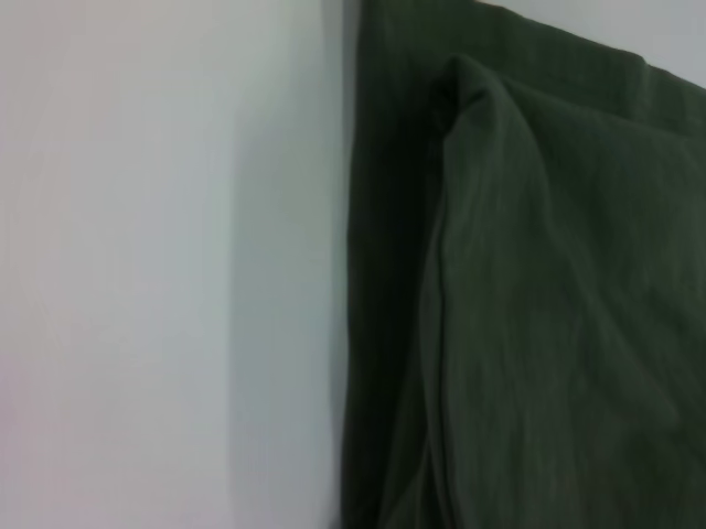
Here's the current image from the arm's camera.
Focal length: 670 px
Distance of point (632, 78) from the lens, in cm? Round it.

Point (632, 78) sits about 28 centimeters away.

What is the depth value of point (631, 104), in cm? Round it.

28 centimeters.

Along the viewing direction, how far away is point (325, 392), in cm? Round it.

Around 19 centimeters.

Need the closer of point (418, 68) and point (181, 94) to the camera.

Closer: point (181, 94)

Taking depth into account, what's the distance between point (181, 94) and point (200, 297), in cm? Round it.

Best guess: 6 centimeters.

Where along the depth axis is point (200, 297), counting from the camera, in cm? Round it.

I'd estimate 18 centimeters.

